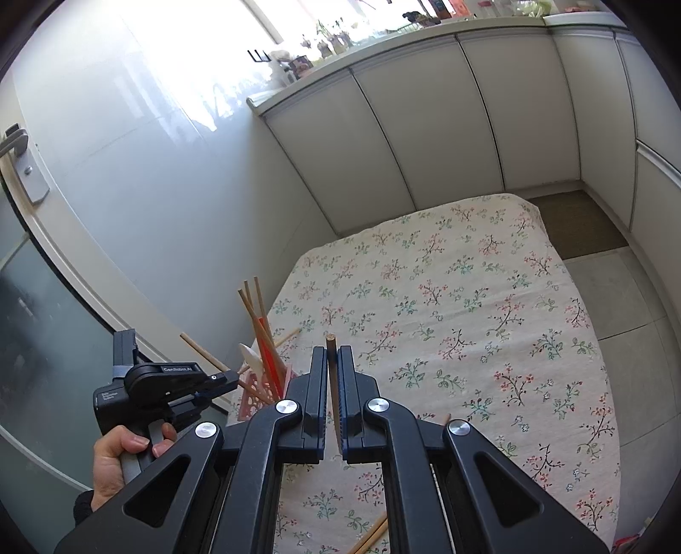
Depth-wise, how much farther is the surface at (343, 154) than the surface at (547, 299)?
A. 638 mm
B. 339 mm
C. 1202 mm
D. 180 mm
A

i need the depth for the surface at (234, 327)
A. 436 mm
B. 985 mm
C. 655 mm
C

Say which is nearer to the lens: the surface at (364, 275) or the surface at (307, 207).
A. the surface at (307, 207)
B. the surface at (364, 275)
B

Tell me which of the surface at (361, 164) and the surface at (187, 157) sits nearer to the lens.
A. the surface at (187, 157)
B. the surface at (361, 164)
A

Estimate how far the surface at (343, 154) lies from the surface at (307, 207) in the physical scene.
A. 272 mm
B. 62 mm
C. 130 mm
A

